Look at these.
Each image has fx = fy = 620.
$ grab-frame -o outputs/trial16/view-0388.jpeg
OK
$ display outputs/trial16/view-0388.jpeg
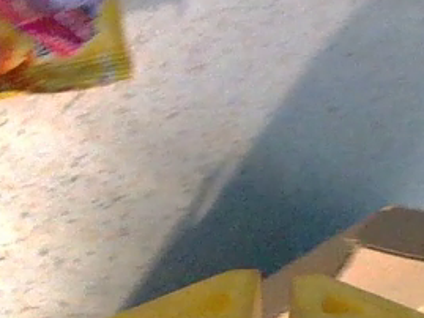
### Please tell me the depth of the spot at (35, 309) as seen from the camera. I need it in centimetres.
30.1

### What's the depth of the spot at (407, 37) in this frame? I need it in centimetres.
46.4

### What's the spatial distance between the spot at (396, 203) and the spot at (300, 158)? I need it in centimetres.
17.8

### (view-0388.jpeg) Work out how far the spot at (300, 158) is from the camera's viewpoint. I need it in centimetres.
41.4

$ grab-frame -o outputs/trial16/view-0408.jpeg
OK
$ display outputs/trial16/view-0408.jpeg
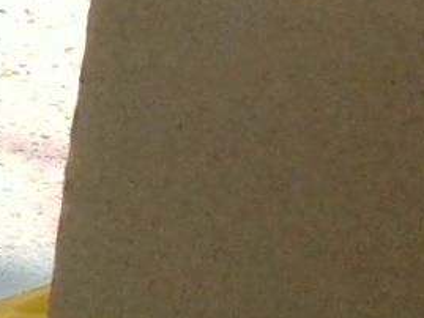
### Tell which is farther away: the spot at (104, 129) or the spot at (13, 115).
spot at (13, 115)

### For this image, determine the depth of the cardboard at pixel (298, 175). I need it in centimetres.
6.8

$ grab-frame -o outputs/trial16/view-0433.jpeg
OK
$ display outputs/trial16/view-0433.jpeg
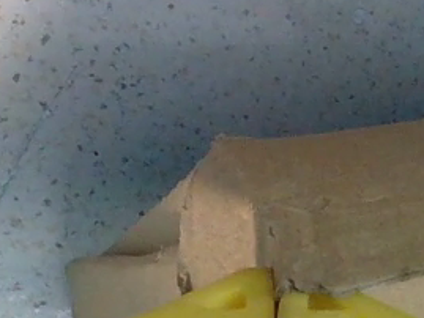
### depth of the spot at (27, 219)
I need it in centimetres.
26.4

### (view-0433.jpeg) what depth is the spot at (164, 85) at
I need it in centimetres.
27.1

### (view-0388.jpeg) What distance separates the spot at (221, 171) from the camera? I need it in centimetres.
36.0

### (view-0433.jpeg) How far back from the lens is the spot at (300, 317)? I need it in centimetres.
7.6

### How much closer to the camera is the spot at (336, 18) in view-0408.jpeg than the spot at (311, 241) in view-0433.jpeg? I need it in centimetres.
3.2

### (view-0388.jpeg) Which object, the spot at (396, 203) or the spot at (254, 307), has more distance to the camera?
spot at (396, 203)

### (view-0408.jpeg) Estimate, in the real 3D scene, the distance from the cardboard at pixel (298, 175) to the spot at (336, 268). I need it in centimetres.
1.1

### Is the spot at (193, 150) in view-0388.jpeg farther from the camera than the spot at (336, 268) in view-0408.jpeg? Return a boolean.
True

